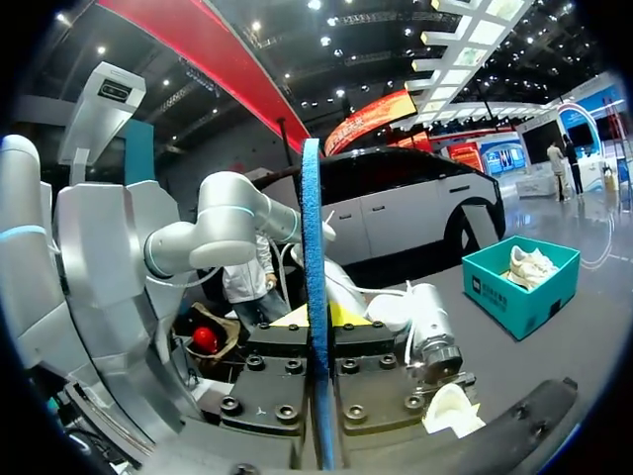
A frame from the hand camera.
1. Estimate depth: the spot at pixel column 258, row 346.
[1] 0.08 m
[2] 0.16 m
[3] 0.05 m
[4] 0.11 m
1
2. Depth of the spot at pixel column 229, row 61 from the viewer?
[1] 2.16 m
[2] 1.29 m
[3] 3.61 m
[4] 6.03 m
3
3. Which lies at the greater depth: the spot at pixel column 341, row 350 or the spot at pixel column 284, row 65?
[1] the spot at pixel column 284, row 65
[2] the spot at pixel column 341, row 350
1
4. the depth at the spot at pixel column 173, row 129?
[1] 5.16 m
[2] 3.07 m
1
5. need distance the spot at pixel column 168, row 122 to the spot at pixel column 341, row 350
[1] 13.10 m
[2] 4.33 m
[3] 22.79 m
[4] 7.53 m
4
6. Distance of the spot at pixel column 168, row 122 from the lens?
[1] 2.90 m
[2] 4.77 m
2
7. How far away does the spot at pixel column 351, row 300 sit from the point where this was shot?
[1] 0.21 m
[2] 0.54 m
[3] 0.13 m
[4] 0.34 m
2
